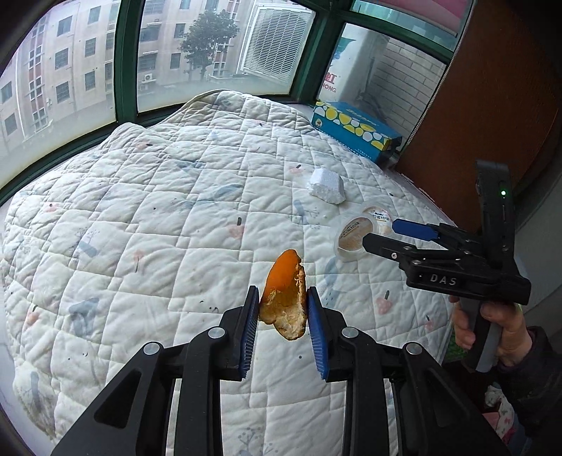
How far off is the spot at pixel (370, 323) from whoever took this picture, in inches? -> ~8.9 inches
Between the peel located at (285, 294) and the quilt located at (158, 217), which is at greater depth? -> the quilt
Distance of the spot at pixel (350, 360) from the lens, in inches? -> ~2.6 inches
What distance is the spot at pixel (286, 357) from the camera at, in inches? -> ~7.3 inches
the depth at the spot at pixel (401, 75), in inches? -> ~31.1 inches
